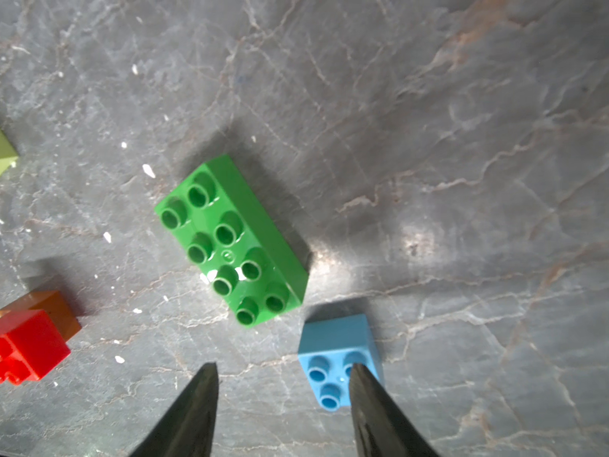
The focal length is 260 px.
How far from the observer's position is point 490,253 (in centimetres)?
10.5

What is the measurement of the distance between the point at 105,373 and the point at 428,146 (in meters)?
0.26

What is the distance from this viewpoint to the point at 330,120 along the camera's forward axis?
9.6 centimetres

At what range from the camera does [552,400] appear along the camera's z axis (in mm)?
125

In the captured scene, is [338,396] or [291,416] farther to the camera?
[291,416]

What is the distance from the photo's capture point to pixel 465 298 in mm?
113

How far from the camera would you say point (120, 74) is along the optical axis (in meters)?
0.10

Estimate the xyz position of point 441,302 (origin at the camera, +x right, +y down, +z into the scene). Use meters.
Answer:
(0.059, 0.030, 0.116)

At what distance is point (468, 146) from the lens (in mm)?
92

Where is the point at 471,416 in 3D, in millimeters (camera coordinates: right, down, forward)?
(85, 90, 137)

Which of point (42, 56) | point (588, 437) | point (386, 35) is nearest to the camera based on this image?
point (386, 35)

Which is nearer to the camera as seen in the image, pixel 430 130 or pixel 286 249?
pixel 430 130

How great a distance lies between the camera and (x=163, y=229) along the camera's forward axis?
12.7 centimetres

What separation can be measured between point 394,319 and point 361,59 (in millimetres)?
102

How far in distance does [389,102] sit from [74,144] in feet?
0.47

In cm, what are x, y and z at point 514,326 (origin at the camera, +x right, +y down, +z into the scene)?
(8.8, 3.9, 11.4)

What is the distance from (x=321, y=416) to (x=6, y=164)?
0.22 m

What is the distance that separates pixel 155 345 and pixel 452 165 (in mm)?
192

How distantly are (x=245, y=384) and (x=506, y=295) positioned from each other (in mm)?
147

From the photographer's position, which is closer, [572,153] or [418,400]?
[572,153]

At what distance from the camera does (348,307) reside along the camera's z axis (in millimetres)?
125

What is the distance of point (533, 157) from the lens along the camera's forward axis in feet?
0.30

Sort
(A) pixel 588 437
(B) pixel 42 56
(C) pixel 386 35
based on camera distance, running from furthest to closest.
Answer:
(A) pixel 588 437
(B) pixel 42 56
(C) pixel 386 35
